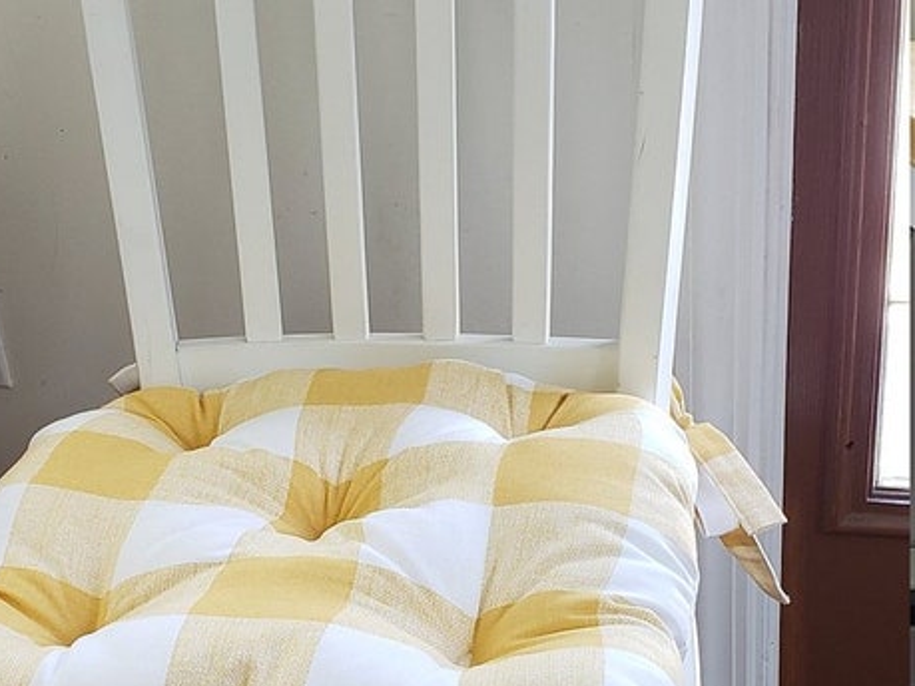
width check, the cushion tie strap seen at [730, 497] vs 8 centimetres: is it wider
Write 1 for yes and 0 for no.

0

How far is the yellow and white buffalo check cushion seen at [311, 613] from me, looking through this camera?

152 centimetres.

Could you tell me how far apart the yellow and white buffalo check cushion seen at [311, 613] and the cushion tie strap seen at [730, 497] really are?

34 centimetres.

